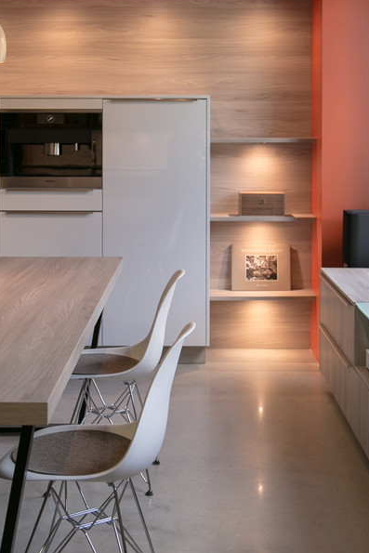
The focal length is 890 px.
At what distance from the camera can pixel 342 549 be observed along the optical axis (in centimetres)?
317

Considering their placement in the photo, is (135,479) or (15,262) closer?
(135,479)

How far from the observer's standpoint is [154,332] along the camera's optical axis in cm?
366

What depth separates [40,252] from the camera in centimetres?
605

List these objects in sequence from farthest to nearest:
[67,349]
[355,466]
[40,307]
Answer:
[355,466]
[40,307]
[67,349]

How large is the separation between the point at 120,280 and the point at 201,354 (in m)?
0.76

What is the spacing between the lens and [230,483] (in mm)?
3833

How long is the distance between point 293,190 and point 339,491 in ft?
10.5

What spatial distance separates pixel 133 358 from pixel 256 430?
1.00 meters

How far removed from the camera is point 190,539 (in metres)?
3.24

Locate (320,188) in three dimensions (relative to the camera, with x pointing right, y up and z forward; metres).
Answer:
(0.93, 0.61, 6.14)

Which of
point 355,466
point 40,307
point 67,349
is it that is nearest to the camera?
point 67,349

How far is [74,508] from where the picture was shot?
350 centimetres

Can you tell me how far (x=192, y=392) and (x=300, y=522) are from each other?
2042 mm

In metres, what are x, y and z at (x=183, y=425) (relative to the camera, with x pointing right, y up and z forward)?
(0.00, -0.78, 4.71)

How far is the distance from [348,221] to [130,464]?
136 inches

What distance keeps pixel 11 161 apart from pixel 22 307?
113 inches

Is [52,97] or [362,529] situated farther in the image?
[52,97]

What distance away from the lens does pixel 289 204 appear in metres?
6.55

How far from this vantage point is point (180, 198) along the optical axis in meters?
6.00

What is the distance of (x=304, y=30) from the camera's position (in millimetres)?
6421

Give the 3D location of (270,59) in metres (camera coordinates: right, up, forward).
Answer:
(0.62, 1.57, 6.44)

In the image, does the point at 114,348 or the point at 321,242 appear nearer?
the point at 114,348
